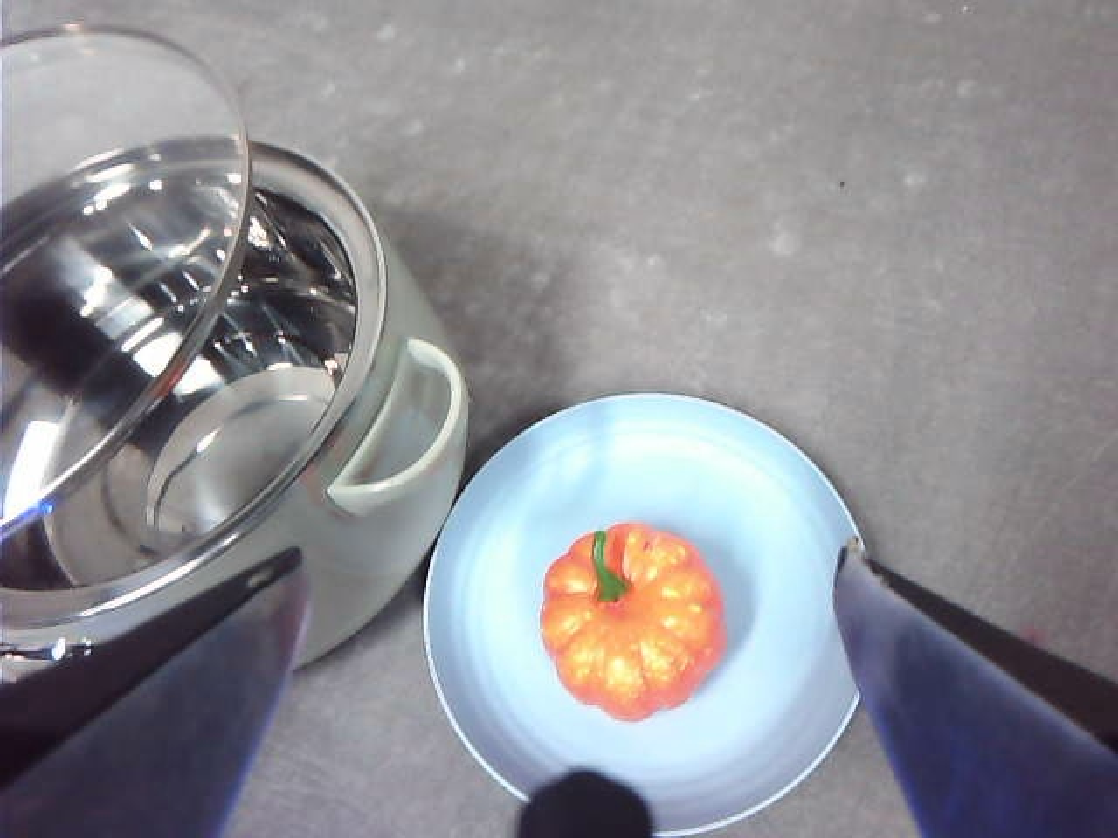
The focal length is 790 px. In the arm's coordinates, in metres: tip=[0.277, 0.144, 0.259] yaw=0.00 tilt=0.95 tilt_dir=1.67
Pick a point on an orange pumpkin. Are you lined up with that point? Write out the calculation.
Orange pumpkin: at (631, 618)
Where the gripper would land if lowered straight down: (643, 780)
Error right in the picture ≈ 0.000 m
Error up in the picture ≈ 0.052 m
Picture right, in the arm's axes = (cos(yaw), sin(yaw)) = (cos(0.00), sin(0.00)) = (1.000, 0.000)
Picture up, in the arm's axes = (-sin(yaw), cos(yaw)) = (0.000, 1.000)
Move = error right × picture right + error up × picture up = 0.000 × (1.000, 0.000) + 0.052 × (0.000, 1.000) = (0.000, 0.052) m
New position = tip + move = (0.277, 0.144) + (0.000, 0.052) = (0.277, 0.196) m
Distance to move = √(0.000² + 0.052²) = 0.052 m
Lined up (within 0.02 m)? 0.052 ≥ 0.02, so no
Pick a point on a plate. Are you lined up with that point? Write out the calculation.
Plate: at (682, 463)
Where the gripper would land if lowered straight down: (643, 780)
Error right in the picture ≈ 0.026 m
Error up in the picture ≈ 0.144 m
Picture right, in the arm's axes = (cos(yaw), sin(yaw)) = (cos(0.00), sin(0.00)) = (1.000, 0.000)
Picture up, in the arm's axes = (-sin(yaw), cos(yaw)) = (0.000, 1.000)
Move = error right × picture right + error up × picture up = 0.026 × (1.000, 0.000) + 0.144 × (0.000, 1.000) = (0.026, 0.144) m
New position = tip + move = (0.277, 0.144) + (0.026, 0.144) = (0.303, 0.288) m
Distance to move = √(0.026² + 0.144²) = 0.146 m
Lined up (within 0.02 m)? 0.146 ≥ 0.02, so no
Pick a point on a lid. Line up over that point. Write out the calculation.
Lid: at (91, 292)
Where the gripper would land if lowered straight down: (643, 780)
Error right in the picture ≈ -0.257 m
Error up in the picture ≈ 0.210 m
Picture right, in the arm's axes = (cos(yaw), sin(yaw)) = (cos(0.00), sin(0.00)) = (1.000, 0.000)
Picture up, in the arm's axes = (-sin(yaw), cos(yaw)) = (0.000, 1.000)
Move = error right × picture right + error up × picture up = -0.257 × (1.000, 0.000) + 0.210 × (0.000, 1.000) = (-0.257, 0.210) m
New position = tip + move = (0.277, 0.144) + (-0.257, 0.210) = (0.020, 0.354) m
Distance to move = √((-0.257)² + 0.210²) = 0.332 m
Lined up before moving (within 0.02 m)? 0.332 ≥ 0.02, so no
